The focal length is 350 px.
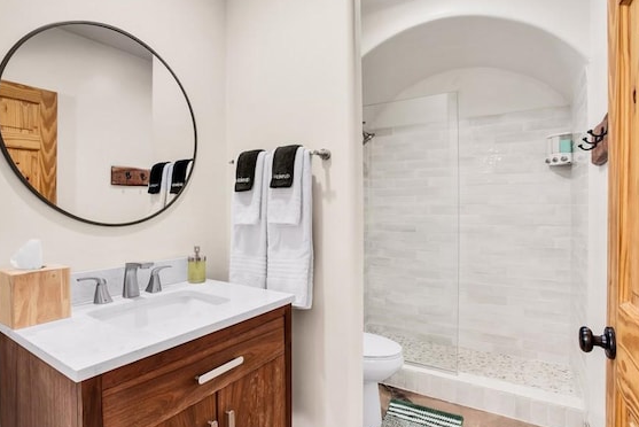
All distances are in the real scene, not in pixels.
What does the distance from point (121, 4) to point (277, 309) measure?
1.35m

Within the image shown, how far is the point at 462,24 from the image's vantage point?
6.95 feet

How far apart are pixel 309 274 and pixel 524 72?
2.13m

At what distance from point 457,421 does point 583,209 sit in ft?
4.42

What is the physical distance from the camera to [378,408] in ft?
6.20

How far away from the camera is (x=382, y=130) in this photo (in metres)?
2.88

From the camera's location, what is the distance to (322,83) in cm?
149

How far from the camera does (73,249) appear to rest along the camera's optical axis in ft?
4.03

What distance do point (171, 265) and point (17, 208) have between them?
1.92 ft

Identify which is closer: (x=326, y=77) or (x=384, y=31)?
(x=326, y=77)

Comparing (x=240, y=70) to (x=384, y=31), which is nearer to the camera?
(x=240, y=70)

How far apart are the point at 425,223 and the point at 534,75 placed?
1.23 meters

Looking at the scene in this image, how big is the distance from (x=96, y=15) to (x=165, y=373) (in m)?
1.31

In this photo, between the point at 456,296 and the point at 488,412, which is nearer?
the point at 488,412

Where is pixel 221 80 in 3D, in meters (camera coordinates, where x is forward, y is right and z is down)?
(1.79, -0.50, -0.68)

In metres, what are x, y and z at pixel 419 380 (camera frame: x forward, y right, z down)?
(2.22, 0.62, 1.04)

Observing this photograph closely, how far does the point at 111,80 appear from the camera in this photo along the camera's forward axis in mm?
1358

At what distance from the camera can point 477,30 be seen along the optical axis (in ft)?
7.06

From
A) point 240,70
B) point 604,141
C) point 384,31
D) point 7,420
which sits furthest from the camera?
point 384,31

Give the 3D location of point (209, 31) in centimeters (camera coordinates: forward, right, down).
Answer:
(172, -55, -91)

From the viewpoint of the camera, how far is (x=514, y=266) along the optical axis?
2585 millimetres

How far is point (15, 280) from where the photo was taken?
949 mm

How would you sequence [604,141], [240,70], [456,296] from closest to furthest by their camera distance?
[604,141], [240,70], [456,296]
